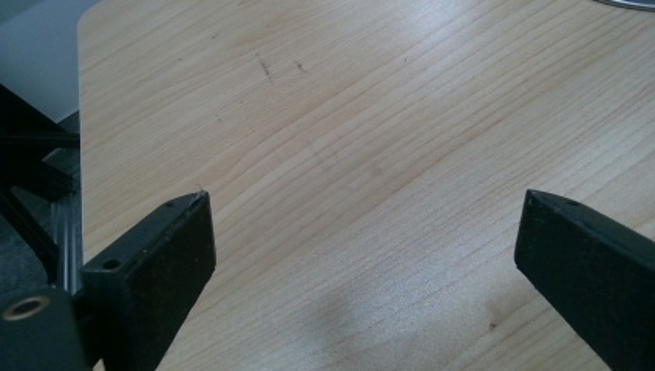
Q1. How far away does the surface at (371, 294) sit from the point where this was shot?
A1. The surface at (371, 294) is at a depth of 14.0 cm.

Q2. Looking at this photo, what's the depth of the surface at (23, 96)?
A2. Measured from the camera, the surface at (23, 96) is 121.9 cm away.

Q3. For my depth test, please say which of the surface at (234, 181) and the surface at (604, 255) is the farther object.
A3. Between the surface at (234, 181) and the surface at (604, 255), the greater distance from the camera belongs to the surface at (234, 181).

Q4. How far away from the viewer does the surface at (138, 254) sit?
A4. Looking through the camera, the surface at (138, 254) is about 6.5 cm away.

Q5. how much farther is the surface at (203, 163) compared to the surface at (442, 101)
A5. Behind the surface at (442, 101), at a greater camera distance, sits the surface at (203, 163), by 3.1 cm.

